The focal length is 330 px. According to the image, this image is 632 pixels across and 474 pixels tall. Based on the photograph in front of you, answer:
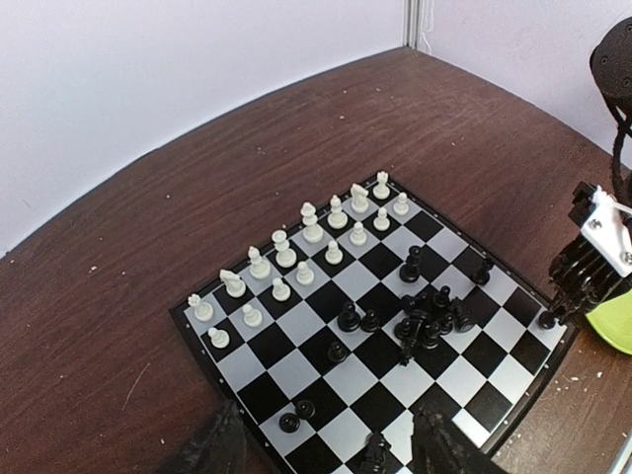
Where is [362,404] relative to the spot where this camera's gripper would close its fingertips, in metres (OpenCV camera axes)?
(0.028, 0.066, 0.140)

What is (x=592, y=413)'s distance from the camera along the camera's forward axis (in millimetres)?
210

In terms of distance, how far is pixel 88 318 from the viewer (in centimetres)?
30.8

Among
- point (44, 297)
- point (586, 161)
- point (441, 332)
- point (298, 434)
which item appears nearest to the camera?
point (298, 434)

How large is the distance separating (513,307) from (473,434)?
4.75 inches

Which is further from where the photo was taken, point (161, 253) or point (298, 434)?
point (161, 253)

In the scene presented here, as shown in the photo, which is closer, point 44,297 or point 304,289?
point 304,289

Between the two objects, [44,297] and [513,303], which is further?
[44,297]

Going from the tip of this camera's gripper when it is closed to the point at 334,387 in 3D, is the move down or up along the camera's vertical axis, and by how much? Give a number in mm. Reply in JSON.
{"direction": "down", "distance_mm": 56}

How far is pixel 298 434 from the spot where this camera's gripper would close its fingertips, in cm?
15.8

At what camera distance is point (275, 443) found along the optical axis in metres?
0.219

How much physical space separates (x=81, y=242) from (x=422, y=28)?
819 millimetres

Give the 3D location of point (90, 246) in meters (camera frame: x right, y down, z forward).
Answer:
(-0.315, -0.001, 0.372)

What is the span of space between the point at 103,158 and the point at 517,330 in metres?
0.614

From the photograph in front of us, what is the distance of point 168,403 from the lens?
0.832 ft

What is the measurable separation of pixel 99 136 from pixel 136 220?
0.185 metres

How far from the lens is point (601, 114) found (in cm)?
41.7

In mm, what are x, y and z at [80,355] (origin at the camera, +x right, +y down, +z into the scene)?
(-265, 118, 281)

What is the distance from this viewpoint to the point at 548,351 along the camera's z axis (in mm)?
238

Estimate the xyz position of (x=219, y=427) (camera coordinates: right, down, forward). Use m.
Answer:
(-0.027, 0.047, 0.075)

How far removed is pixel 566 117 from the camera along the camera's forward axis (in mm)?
483

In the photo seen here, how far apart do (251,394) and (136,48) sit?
1.613ft

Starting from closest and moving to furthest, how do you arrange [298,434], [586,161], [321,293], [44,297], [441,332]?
[298,434], [441,332], [321,293], [44,297], [586,161]

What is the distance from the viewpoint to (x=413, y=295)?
0.284 metres

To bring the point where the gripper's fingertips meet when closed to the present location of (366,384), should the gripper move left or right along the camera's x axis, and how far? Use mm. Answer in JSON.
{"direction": "right", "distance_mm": 31}

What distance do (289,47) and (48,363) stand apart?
627 millimetres

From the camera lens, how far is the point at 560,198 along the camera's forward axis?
36.1 centimetres
